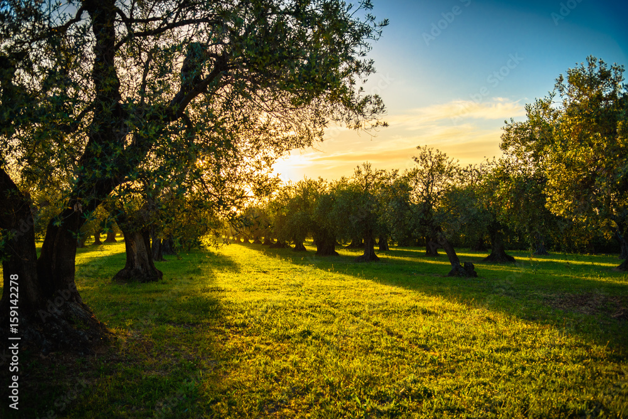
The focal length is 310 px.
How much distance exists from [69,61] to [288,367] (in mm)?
9020

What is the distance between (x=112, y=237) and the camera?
78.1m

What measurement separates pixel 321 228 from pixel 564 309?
33797 mm

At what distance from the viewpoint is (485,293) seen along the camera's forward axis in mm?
18547

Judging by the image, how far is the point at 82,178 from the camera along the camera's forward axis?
20.7 feet

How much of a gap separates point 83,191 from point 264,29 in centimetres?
515

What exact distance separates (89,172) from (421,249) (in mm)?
72409

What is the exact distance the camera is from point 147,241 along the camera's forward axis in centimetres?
2138

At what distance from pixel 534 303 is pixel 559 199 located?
6.37 m

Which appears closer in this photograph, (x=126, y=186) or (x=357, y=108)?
(x=126, y=186)

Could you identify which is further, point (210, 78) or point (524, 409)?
point (210, 78)

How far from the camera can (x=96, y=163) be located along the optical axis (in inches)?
229

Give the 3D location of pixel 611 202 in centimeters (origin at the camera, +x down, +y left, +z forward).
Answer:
(-27, -1117, 1176)

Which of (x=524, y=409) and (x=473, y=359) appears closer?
(x=524, y=409)

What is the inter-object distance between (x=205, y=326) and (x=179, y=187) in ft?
24.7

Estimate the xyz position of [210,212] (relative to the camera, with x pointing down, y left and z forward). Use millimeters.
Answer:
(72, 2632, 7926)

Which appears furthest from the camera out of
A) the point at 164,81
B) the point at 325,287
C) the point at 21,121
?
the point at 325,287

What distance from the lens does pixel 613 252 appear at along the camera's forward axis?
58.8m

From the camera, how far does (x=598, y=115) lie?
12.5 metres

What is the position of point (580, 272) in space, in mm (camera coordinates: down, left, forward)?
(5804, -24516, 28781)

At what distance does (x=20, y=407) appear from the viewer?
610 centimetres

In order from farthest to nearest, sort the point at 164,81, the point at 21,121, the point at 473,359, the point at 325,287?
the point at 325,287, the point at 473,359, the point at 164,81, the point at 21,121

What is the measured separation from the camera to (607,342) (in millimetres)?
10109
